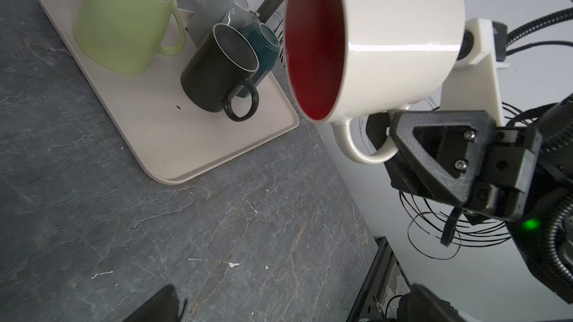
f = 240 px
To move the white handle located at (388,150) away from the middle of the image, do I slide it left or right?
right
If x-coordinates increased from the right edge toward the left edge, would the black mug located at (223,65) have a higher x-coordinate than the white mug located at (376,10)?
yes
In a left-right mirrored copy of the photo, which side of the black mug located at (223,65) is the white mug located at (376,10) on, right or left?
left
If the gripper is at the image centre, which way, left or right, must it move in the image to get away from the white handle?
left
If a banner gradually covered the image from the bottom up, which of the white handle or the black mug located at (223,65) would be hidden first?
the white handle
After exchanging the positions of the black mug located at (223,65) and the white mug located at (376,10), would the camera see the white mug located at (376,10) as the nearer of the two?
no
